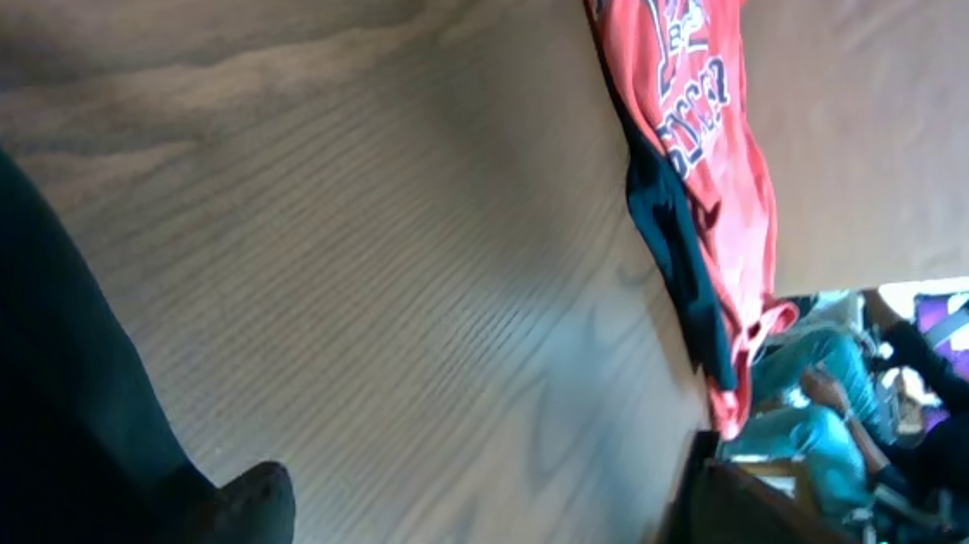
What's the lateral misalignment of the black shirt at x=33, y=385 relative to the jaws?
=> Left by 4.0 in
